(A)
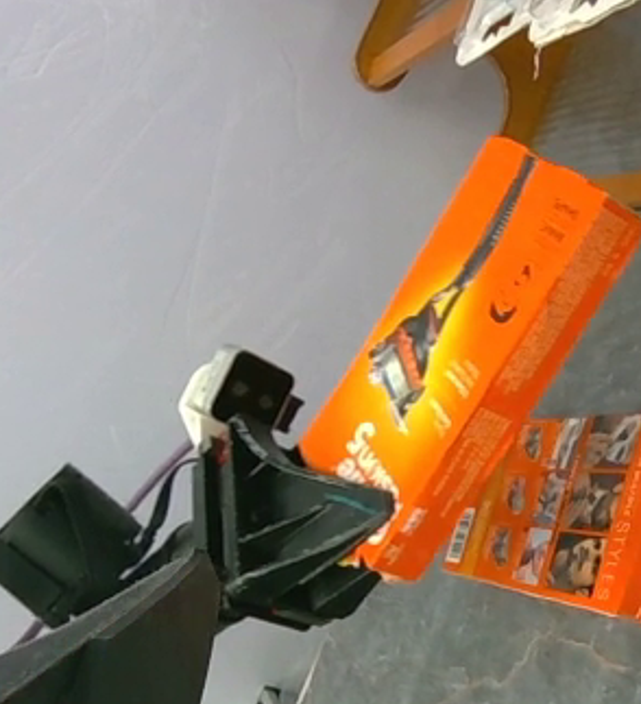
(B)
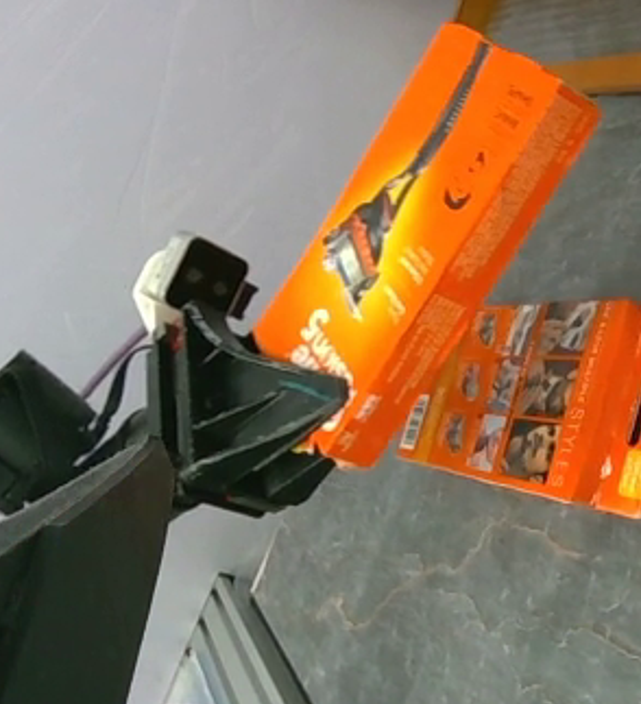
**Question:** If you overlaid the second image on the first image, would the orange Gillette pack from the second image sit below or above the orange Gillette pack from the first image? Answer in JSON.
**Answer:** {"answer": "above"}

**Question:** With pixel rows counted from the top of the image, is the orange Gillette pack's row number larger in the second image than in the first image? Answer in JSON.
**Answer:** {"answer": "no"}

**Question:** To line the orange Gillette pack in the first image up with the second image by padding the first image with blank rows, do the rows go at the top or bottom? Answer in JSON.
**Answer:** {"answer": "bottom"}

